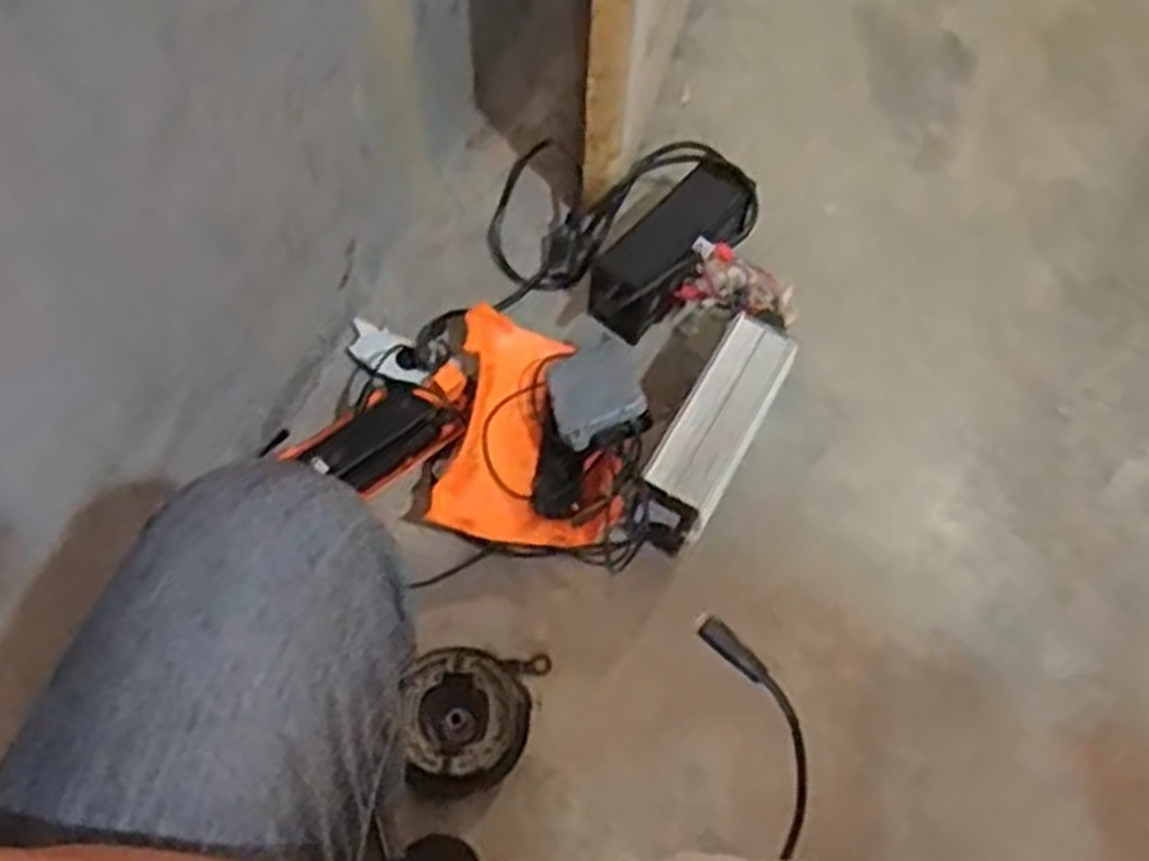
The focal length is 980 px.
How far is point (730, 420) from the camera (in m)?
0.891
